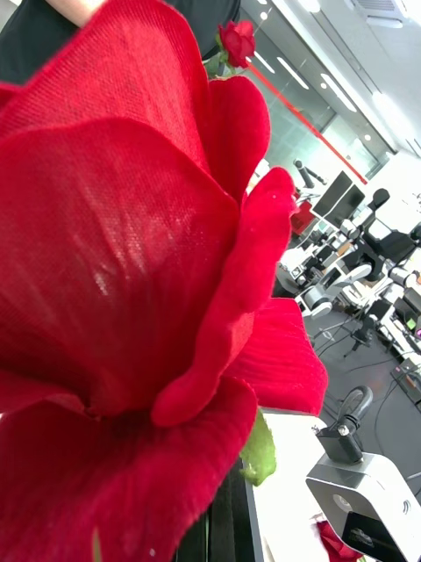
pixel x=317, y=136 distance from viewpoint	613 cm
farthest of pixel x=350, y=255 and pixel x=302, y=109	pixel x=302, y=109
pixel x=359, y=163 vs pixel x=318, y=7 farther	pixel x=359, y=163
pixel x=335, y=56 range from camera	563 cm
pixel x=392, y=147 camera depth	643 cm
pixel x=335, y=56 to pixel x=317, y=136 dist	124 cm
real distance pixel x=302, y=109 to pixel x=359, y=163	153 cm
